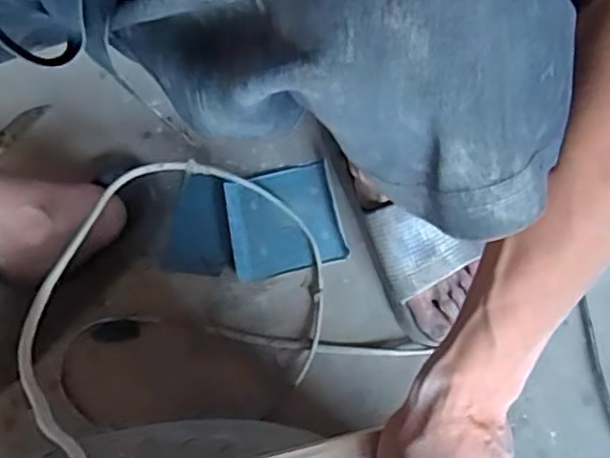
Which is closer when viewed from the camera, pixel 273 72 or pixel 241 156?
pixel 273 72

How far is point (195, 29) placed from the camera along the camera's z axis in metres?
0.33

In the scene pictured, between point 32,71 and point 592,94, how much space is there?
26.80 inches

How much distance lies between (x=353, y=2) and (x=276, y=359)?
504 millimetres

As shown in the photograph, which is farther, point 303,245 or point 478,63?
point 303,245

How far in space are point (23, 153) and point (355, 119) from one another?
63.5 cm

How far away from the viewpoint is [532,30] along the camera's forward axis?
0.21 metres

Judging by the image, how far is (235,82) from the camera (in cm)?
26.1

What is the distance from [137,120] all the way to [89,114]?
5.6 cm

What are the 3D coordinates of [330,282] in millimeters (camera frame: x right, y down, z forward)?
(30, 56, 680)

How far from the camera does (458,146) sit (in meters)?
0.20

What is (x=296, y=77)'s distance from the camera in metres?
0.23

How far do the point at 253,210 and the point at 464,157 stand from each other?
50.8 cm

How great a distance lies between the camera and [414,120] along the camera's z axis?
21.0 cm

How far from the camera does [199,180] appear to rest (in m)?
0.72

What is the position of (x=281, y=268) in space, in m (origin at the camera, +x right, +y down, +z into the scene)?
(-0.020, 0.042, 0.687)

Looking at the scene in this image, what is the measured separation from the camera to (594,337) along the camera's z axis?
1.950ft

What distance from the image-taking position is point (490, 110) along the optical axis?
20.3 centimetres

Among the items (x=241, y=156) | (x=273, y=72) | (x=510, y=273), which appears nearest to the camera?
(x=273, y=72)

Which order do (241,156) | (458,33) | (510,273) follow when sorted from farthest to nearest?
1. (241,156)
2. (510,273)
3. (458,33)

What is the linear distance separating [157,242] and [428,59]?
553 mm

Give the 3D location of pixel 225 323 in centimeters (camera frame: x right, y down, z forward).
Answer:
(-7.7, 9.6, 67.9)

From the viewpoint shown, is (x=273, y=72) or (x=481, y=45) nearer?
(x=481, y=45)
